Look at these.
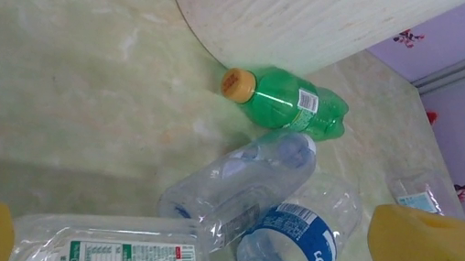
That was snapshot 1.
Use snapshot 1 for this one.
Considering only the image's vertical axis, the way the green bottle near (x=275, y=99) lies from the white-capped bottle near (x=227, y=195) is up.
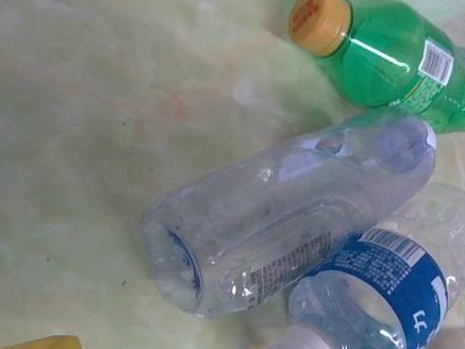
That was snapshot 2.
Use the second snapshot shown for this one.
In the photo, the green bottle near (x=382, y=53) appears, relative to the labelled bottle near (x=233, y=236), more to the right.
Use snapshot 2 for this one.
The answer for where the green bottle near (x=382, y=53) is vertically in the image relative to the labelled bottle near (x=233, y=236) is up.
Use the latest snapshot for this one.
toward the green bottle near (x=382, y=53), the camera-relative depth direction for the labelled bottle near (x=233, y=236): farther
